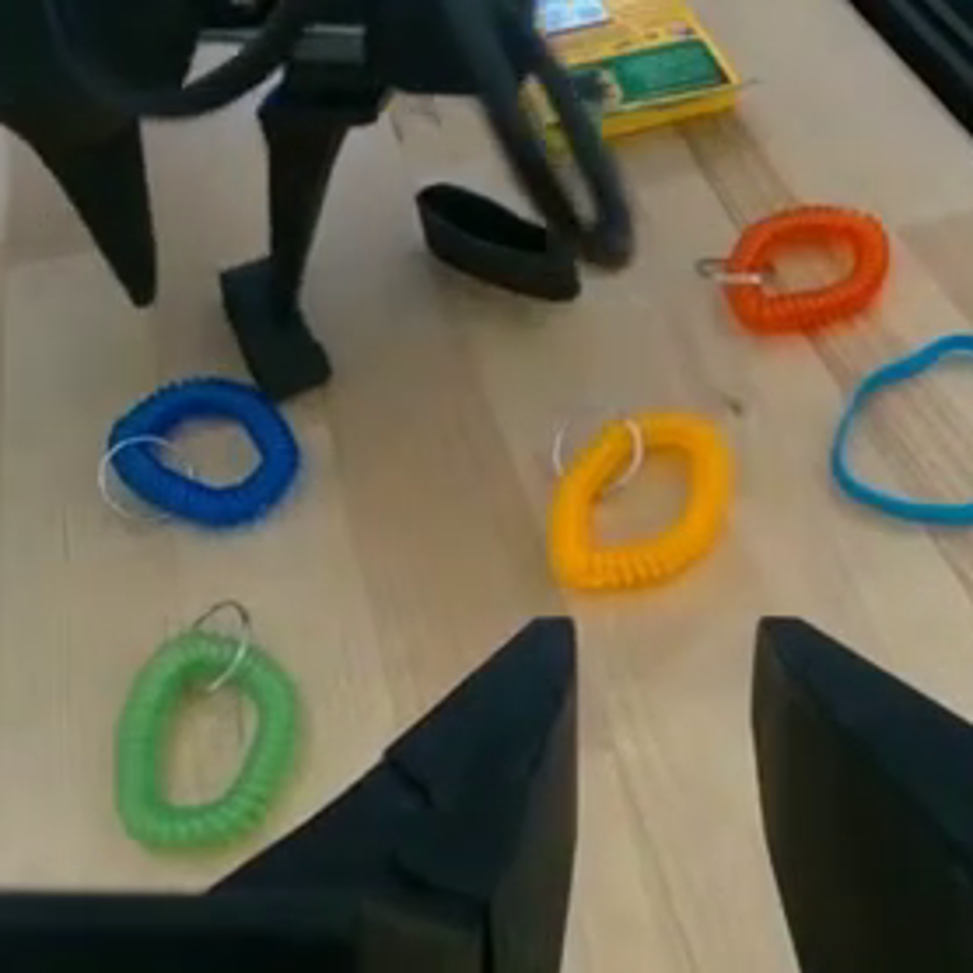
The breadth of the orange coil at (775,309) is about 2 inches.
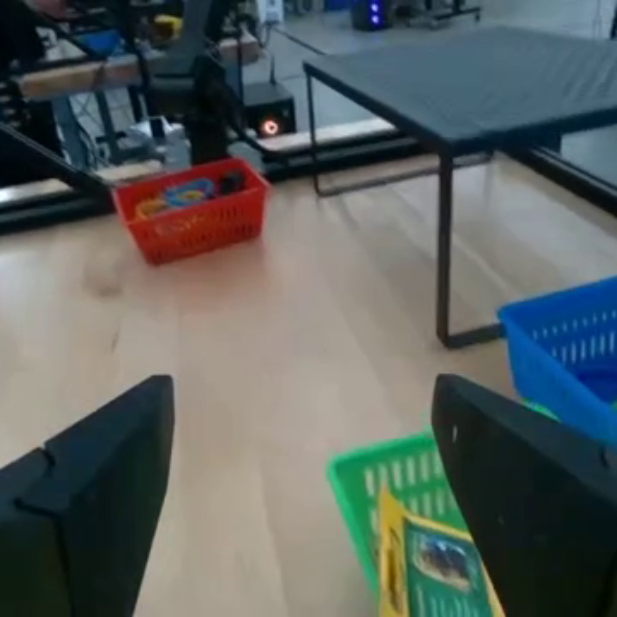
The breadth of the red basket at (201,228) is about 6 inches.
